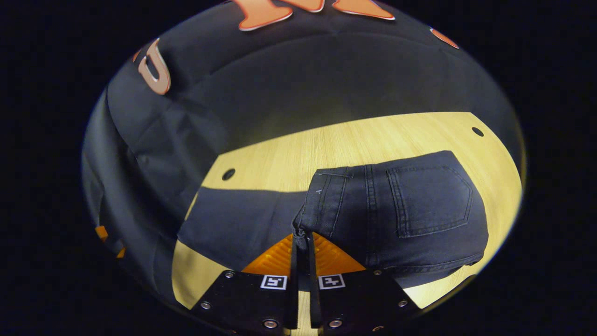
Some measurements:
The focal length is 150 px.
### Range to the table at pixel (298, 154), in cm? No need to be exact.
Around 37 cm.

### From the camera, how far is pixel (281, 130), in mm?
Roughly 412 mm from the viewpoint.

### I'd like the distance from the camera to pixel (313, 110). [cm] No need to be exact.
Around 35 cm.

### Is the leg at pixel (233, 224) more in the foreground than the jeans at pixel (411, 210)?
no

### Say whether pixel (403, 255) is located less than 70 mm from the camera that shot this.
no

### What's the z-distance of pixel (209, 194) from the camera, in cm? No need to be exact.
Its depth is about 34 cm.

